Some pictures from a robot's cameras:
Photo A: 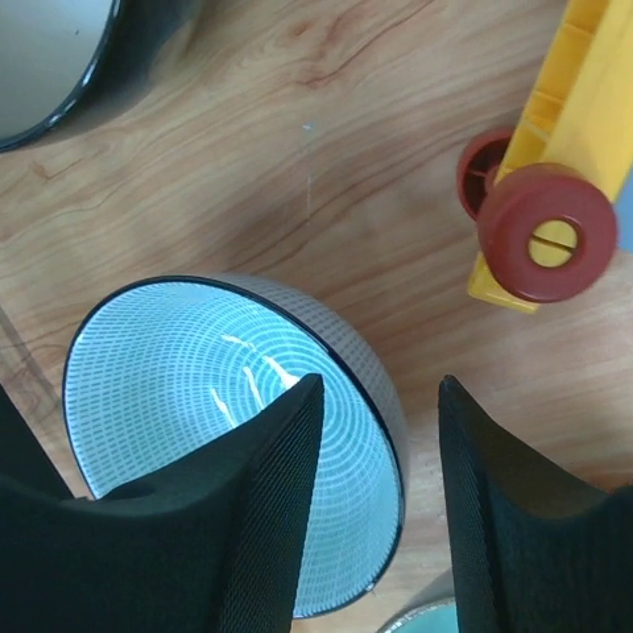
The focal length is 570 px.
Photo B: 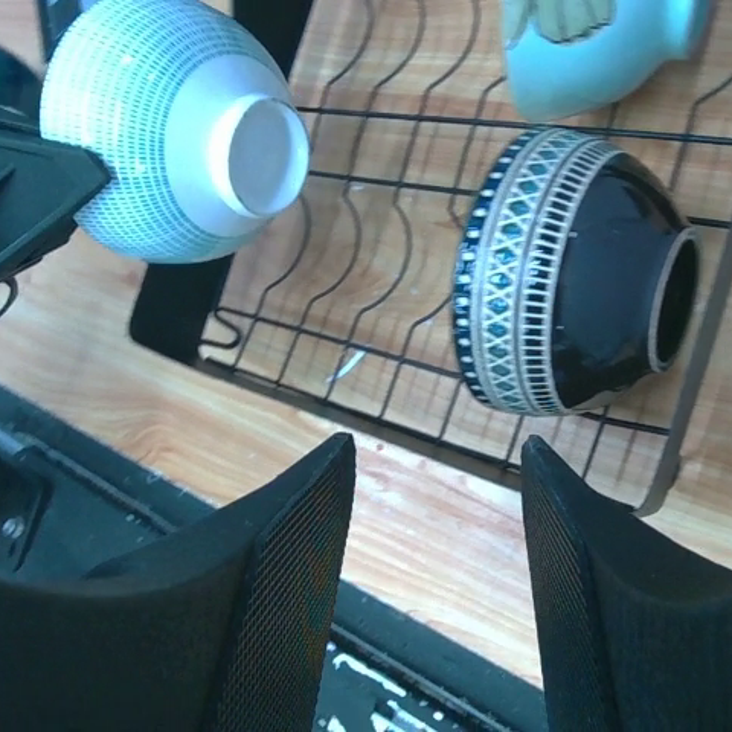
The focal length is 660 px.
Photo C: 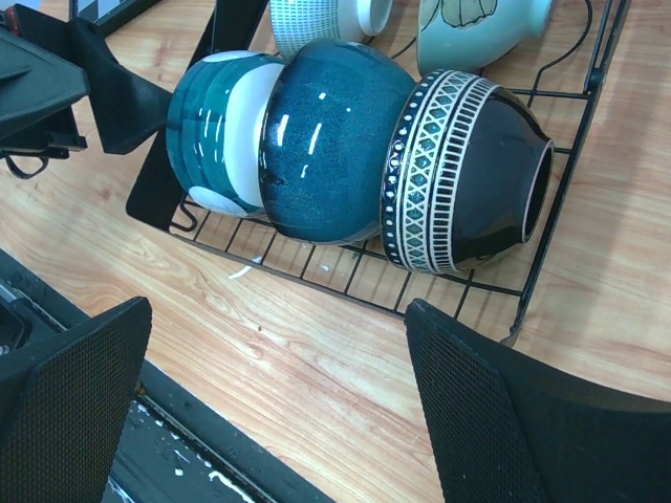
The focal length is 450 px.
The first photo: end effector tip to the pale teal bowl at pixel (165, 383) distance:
8.5 cm
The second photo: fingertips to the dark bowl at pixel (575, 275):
8.5 cm
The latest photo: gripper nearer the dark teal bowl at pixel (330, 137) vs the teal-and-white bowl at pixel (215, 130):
The dark teal bowl
